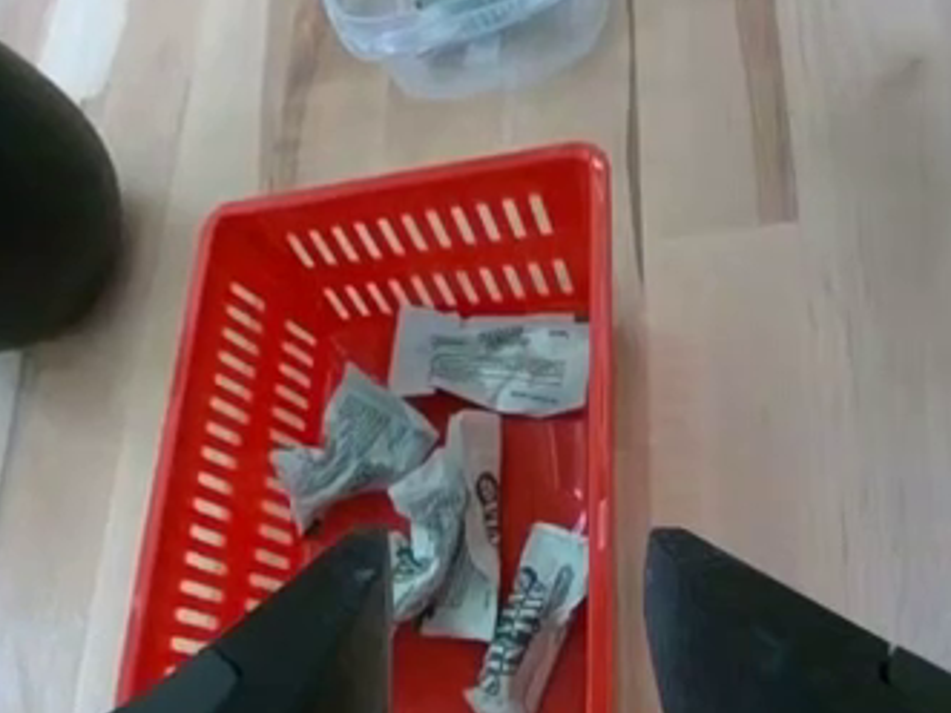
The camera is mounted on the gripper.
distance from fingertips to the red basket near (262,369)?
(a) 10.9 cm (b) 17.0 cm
b
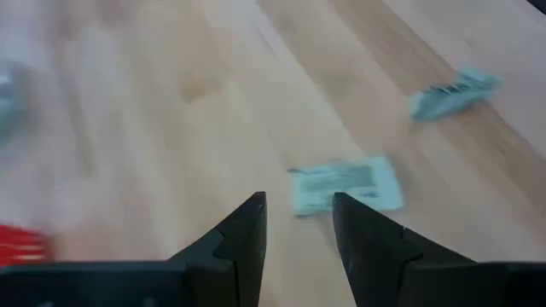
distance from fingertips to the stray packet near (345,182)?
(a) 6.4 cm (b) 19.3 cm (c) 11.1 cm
a
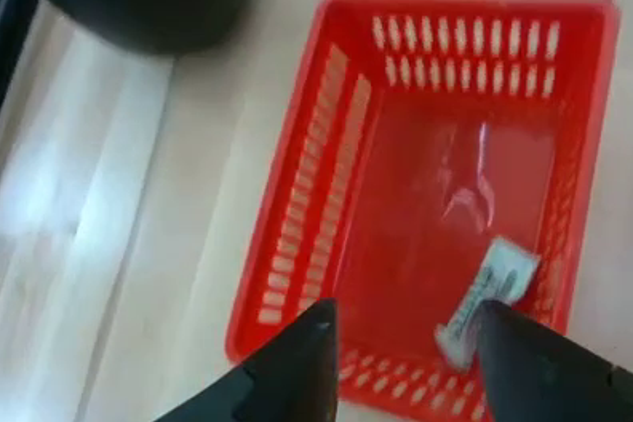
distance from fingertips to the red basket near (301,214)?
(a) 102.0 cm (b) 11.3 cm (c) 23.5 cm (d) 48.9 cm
b
